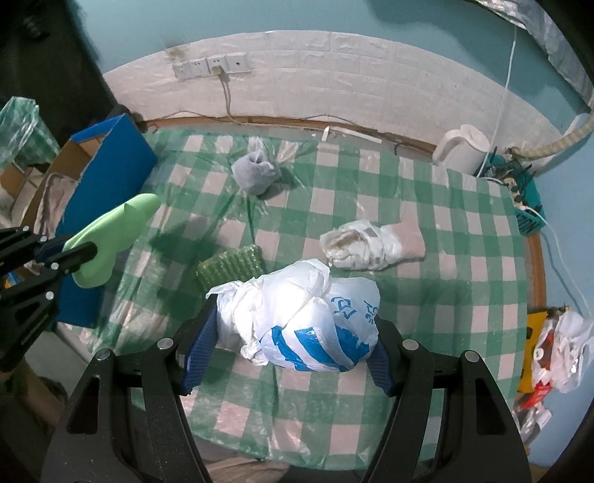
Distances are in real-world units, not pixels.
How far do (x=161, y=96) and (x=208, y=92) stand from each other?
268mm

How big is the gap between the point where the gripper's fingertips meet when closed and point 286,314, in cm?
5.1

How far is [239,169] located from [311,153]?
10.6 centimetres

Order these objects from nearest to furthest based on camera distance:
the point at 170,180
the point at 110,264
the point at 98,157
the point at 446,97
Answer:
the point at 110,264 → the point at 98,157 → the point at 170,180 → the point at 446,97

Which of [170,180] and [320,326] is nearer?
[320,326]

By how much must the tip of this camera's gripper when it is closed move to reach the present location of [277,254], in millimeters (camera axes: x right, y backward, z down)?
(-13, -138, -21)

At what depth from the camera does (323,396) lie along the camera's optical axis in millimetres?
193

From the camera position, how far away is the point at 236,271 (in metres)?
0.25

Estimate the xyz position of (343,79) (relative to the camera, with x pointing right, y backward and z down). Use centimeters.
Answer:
(18.8, -61.0, -53.7)

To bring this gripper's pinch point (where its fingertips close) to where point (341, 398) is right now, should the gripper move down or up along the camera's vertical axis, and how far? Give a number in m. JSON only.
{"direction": "down", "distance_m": 0.126}

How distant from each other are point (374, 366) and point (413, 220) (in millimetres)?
243

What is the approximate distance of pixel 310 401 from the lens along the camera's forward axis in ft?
0.63

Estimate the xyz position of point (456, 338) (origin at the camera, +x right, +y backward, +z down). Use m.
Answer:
(0.206, -0.204, 0.119)

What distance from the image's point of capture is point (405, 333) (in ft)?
0.72

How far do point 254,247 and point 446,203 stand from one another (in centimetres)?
27.3

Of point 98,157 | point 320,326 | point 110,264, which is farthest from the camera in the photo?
point 98,157

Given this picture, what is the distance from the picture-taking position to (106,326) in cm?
21.6

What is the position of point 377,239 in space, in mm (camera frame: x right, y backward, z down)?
(93, -224, -1)

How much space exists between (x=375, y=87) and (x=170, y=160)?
2.224ft

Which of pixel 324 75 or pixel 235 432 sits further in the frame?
pixel 324 75

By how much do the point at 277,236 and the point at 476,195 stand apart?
309 millimetres

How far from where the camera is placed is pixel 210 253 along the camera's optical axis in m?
0.27

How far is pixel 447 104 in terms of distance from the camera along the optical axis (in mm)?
535

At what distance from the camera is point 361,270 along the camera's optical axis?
0.831ft

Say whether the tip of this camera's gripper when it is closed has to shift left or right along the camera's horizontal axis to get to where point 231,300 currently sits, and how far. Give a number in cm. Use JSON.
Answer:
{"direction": "left", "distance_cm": 2.5}

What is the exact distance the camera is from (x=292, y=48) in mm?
544

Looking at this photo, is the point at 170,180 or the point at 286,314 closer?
the point at 286,314
